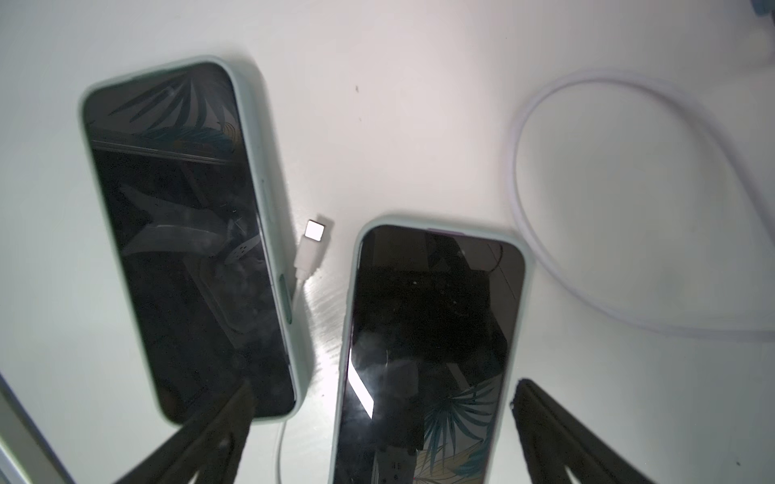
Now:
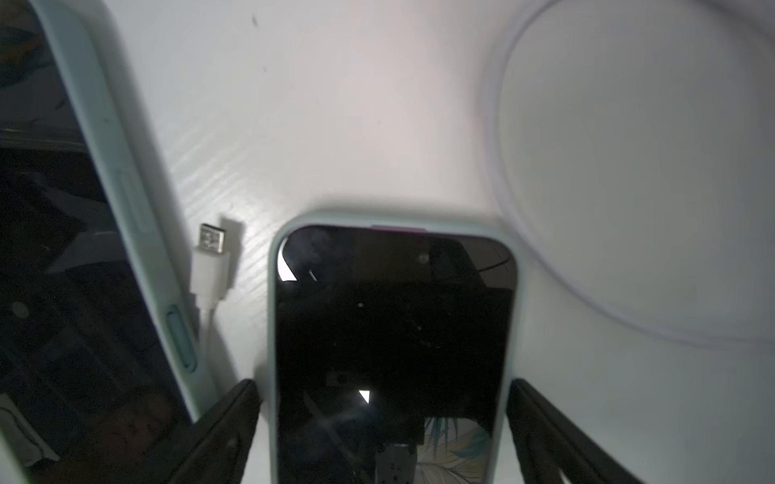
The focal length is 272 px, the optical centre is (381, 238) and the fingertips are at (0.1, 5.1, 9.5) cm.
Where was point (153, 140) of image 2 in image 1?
[279, 160]
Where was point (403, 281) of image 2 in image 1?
[440, 271]
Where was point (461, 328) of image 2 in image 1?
[482, 304]
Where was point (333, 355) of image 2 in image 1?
[392, 318]
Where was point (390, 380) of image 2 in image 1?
[431, 340]
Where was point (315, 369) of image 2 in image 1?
[378, 328]
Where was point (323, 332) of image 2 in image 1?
[386, 301]
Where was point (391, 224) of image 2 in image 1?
[440, 228]
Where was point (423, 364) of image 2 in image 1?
[455, 328]
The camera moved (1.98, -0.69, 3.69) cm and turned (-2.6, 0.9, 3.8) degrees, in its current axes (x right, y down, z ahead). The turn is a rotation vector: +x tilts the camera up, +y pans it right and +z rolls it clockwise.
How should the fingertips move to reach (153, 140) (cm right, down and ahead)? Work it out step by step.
In image 1: (279, 160)
Lens distortion: small
Corrected for the turn = (279, 160) rotated by (2.6, -0.9, -3.8) degrees = (267, 153)
Disparity in x = 267 − 153 = 114 px
Pixels from centre = 267 − 381 = -114 px
Depth = (focal length × move right − pixels from centre × move ahead) ÷ disparity = (272 × 1.98 − (-114) × 3.69) ÷ 114 = (538.56 − (-420.66)) ÷ 114 = 959.22 ÷ 114 = 8.4 cm
Right of the camera ≈ -7.1 cm
Down from the camera ≈ -2.8 cm
Offset = (right, down, depth) − fingertips = (-7.1, -2.8, 8.4) − (0.1, 5.1, 9.5) = (-7.2, -7.9, -1.1) cm
Between the fingers? no
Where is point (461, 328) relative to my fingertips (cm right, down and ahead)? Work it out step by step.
In image 1: (482, 304)
Lens distortion: small
Corrected for the turn = (482, 304) rotated by (2.6, -0.9, -3.8) degrees = (480, 284)
Disparity in y = 284 − 328 = -44 px
Pixels from centre = 284 − 238 = 46 px
Depth = (focal length × move down − pixels from centre × move ahead) ÷ disparity = (272 × (-0.69) − 46 × 3.69) ÷ (-44) = (-187.68 − 169.74) ÷ (-44) = -357.42 ÷ (-44) = 8.1 cm
Right of the camera ≈ 2.4 cm
Down from the camera ≈ 2.5 cm
Offset = (right, down, depth) − fingertips = (2.4, 2.5, 8.1) − (0.1, 5.1, 9.5) = (2.3, -2.6, -1.4) cm
Between the fingers? no
